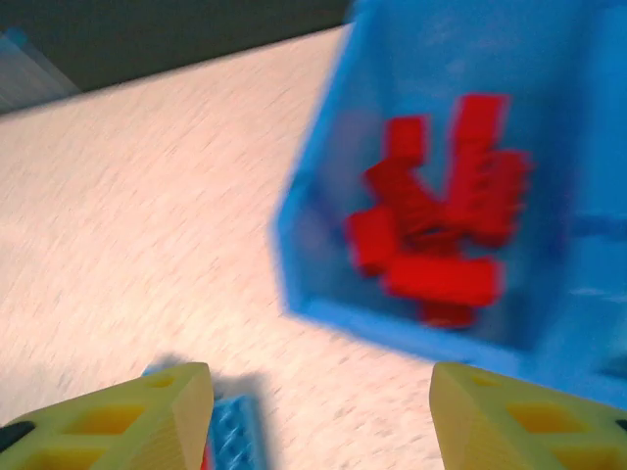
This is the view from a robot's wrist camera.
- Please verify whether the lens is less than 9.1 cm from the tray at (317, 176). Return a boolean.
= false
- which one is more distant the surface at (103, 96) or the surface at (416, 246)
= surface at (103, 96)
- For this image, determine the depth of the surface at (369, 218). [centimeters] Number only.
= 27.7
